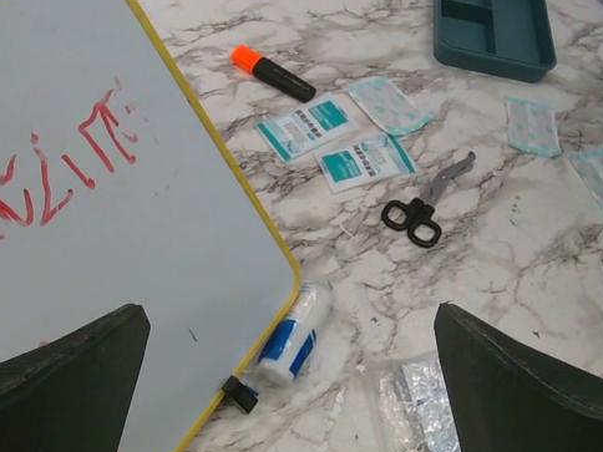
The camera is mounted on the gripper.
| extra camera distance the surface at x=410, y=278 compared to the surface at x=121, y=346 (inches) | 12.8 |
| the surface at x=567, y=279 distance to camera (inches) | 18.6 |
| the surface at x=40, y=417 ↔ the surface at x=410, y=278 distance (inches) | 15.5 |
| more remote of the surface at x=8, y=11 and the surface at x=426, y=174 | surface at x=426, y=174 |
